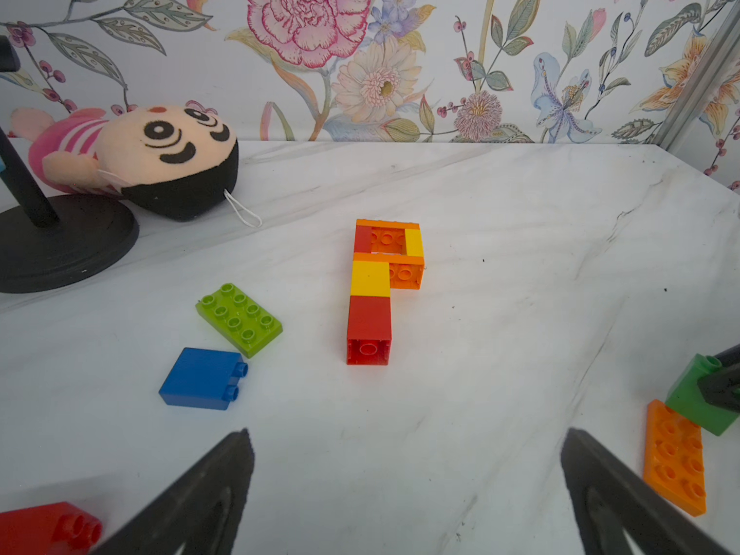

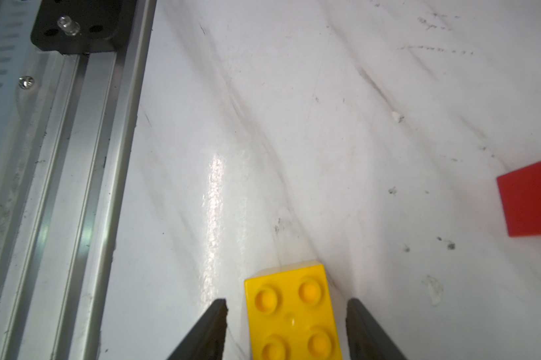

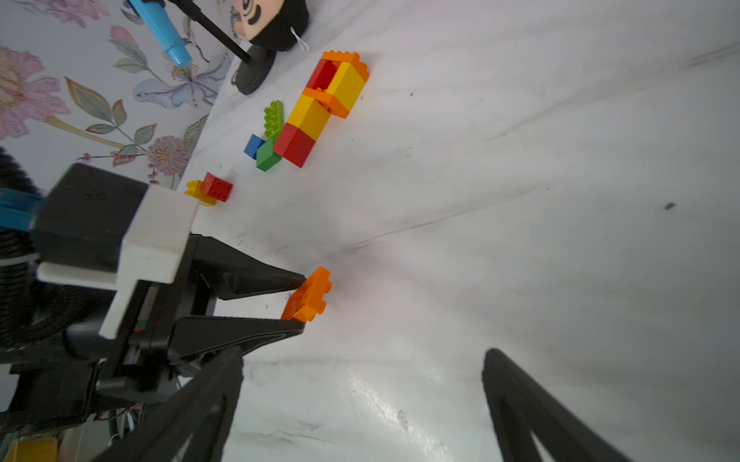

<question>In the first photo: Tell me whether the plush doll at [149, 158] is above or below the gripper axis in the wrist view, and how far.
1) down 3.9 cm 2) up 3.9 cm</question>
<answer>2) up 3.9 cm</answer>
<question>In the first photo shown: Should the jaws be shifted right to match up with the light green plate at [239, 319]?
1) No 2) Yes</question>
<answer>1) No</answer>
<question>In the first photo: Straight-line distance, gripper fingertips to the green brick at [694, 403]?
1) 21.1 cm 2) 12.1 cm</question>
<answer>1) 21.1 cm</answer>
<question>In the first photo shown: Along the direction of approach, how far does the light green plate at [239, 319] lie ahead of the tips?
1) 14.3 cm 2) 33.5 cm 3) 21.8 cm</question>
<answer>1) 14.3 cm</answer>
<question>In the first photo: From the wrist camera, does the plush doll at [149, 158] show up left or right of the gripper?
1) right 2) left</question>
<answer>2) left</answer>
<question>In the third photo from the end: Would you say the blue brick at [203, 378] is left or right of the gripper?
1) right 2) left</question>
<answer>2) left</answer>
